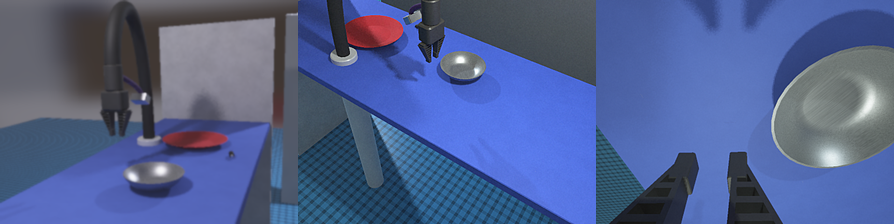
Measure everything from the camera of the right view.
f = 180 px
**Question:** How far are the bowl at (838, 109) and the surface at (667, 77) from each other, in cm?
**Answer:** approximately 20.6 centimetres

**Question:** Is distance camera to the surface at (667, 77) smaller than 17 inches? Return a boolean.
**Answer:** true

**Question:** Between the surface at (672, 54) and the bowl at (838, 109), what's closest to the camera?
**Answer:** the surface at (672, 54)

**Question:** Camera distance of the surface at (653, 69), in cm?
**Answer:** approximately 19.3 centimetres

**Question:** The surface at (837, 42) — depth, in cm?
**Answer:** approximately 18.1 centimetres

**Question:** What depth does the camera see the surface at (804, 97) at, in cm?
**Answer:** approximately 21.1 centimetres

